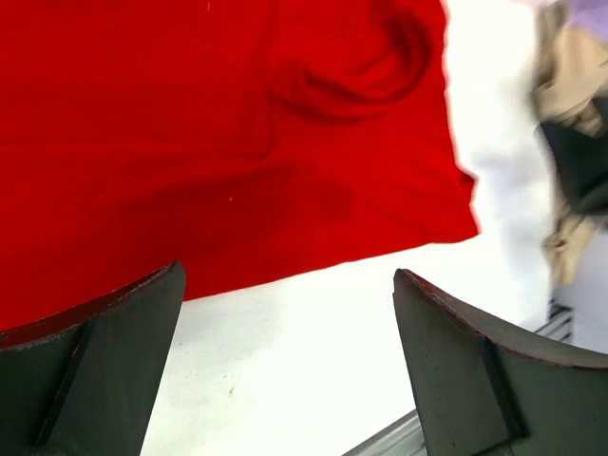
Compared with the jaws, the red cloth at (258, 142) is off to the left.
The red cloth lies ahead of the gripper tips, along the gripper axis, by 12.6 cm.
